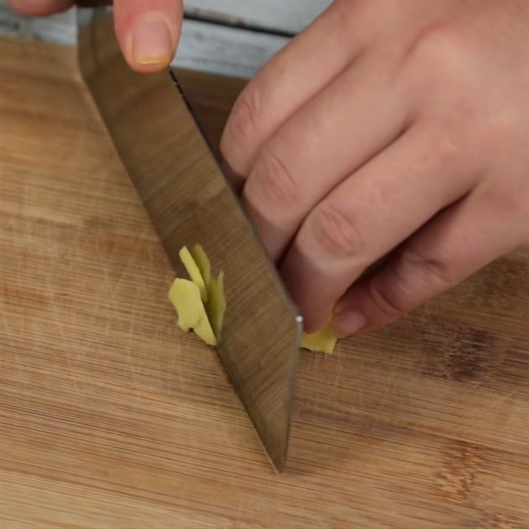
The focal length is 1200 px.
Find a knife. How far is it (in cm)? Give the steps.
Position in the image: (202, 221)
Endpoints: (90, 6), (285, 463)
Size in the image = √((285 - 90)² + (463 - 6)²) = 497 px
Real size ≈ 15.5 cm
Distance from the camera = focal length × real size / size in the image = 1200 × 15.5 / 497 = 37.4 cm
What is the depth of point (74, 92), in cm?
44.9
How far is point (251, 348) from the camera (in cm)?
35.6
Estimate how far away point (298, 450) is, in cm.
36.2
